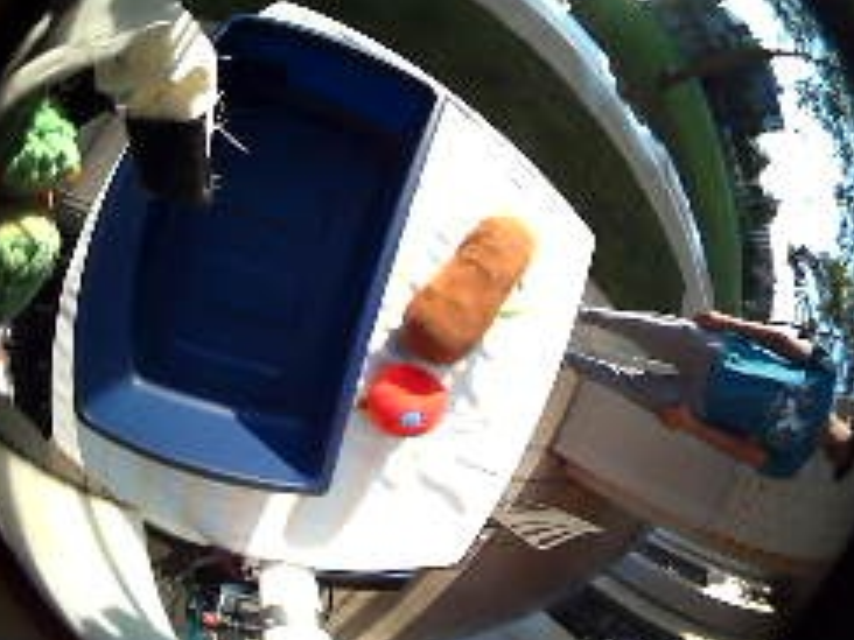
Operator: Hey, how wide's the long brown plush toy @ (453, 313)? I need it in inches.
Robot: 2.9 in.
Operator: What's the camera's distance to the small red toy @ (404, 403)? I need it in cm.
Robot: 24.4 cm.
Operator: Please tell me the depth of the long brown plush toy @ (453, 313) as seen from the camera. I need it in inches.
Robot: 10.0 in.
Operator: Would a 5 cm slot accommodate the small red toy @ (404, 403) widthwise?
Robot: No.
